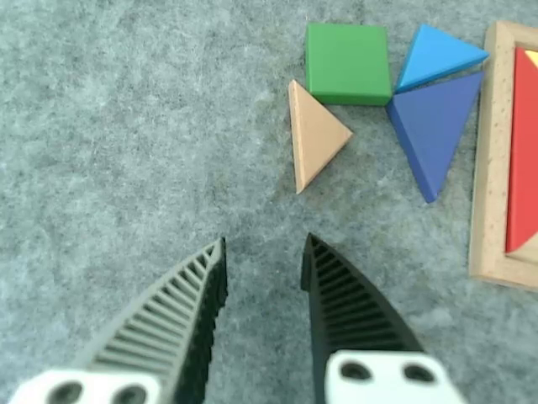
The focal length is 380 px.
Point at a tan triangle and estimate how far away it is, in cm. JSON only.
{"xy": [320, 135], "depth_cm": 15.3}
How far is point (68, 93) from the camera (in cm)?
15.6
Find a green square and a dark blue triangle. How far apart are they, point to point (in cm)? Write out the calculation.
Green square: at (348, 71), depth ≈ 16.1 cm
Dark blue triangle: at (429, 115), depth ≈ 16.2 cm
Offset in the image plane ≈ 3.9 cm
Depth offset = 16.2 − 16.1 = 0.1 cm
Distance = √(offset in the image plane² + depth offset²) = √(3.9² + 0.1²) = 3.9 cm
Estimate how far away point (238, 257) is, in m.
0.148
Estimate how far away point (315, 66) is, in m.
0.160
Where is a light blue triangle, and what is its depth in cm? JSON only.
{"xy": [438, 55], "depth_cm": 16.8}
